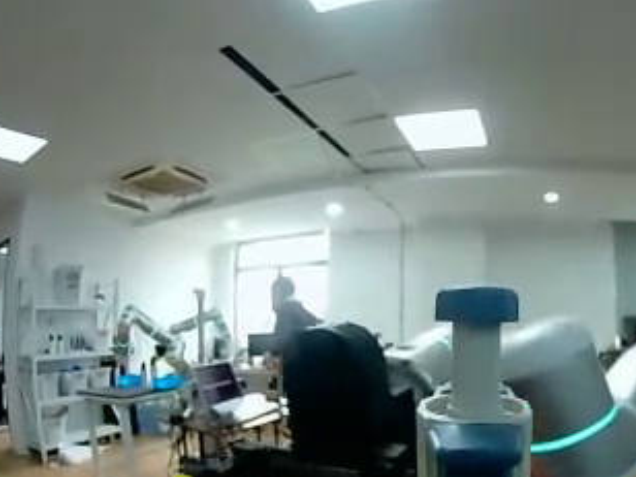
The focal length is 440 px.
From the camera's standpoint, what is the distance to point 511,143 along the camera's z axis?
3.248 m

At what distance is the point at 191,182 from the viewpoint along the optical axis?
13.966 ft

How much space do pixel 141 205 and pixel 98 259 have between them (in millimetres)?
850

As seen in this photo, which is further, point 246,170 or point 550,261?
point 550,261

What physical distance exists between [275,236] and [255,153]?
8.592ft

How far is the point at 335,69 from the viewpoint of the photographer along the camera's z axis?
2.505 meters

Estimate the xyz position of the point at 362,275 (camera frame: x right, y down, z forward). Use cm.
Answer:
(57.2, 47.9, 560.1)

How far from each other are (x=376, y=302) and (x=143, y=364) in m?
3.074

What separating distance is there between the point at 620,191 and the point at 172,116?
13.018 feet

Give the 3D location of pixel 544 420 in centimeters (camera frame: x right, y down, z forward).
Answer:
(18.0, 14.6, 29.7)

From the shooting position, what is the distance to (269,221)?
5530mm

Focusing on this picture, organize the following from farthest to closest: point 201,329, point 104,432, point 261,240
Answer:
point 261,240 > point 104,432 > point 201,329

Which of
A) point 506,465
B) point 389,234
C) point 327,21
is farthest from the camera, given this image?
point 389,234

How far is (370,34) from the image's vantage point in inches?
84.70

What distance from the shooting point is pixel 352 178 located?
417.5 centimetres

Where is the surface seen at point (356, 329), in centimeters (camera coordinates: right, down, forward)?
(2.4, 5.7, 27.1)

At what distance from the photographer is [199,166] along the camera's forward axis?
155.37 inches

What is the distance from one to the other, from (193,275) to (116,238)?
142.0 centimetres

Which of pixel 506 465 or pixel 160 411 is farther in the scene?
pixel 160 411

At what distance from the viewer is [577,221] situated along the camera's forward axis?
464.5 centimetres

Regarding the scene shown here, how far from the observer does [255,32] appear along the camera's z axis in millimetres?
2149

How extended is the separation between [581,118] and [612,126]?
27.8 centimetres

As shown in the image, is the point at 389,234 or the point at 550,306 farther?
the point at 389,234
